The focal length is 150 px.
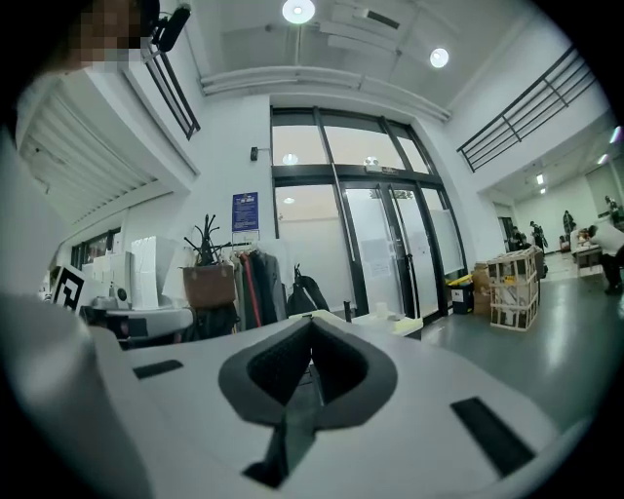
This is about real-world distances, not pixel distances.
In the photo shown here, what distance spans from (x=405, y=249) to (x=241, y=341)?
7.998 feet

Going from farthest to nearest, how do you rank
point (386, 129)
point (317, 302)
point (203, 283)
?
point (386, 129) → point (317, 302) → point (203, 283)

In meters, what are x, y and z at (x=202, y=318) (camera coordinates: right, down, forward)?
(-0.690, 0.457, 0.766)

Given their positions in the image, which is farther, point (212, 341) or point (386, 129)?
point (386, 129)

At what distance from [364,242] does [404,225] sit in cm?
75.1

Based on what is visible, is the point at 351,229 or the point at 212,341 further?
the point at 351,229

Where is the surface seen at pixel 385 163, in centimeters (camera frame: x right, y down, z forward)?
(143.5, -159.2, 238.3)

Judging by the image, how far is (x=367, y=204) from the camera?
2118mm

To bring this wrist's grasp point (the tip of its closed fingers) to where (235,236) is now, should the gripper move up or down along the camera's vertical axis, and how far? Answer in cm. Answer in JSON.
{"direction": "up", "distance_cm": 16.8}

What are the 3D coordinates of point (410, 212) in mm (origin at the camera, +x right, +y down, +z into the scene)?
(1737, -589, 2201)

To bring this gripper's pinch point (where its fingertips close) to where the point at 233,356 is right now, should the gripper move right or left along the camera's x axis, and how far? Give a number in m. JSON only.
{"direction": "left", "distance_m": 0.028}

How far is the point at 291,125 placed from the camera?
2.314 meters

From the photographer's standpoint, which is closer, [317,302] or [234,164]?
[317,302]

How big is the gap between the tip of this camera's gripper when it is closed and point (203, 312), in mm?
1045

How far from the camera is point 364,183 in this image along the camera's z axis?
85.66 inches

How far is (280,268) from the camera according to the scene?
129.2cm

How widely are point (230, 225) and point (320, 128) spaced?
2.416 metres

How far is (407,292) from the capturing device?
1.881m

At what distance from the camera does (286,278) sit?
4.174ft

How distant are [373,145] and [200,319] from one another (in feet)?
11.881

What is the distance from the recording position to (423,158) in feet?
8.757

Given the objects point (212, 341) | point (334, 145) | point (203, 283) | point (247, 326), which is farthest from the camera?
point (334, 145)

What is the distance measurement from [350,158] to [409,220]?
57.78 inches

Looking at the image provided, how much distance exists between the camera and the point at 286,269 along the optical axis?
51.12 inches

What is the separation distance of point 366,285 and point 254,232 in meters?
1.535

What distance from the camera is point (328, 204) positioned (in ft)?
6.808

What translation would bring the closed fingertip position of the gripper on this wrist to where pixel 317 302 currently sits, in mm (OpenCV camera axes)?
(72, 423, 1105)
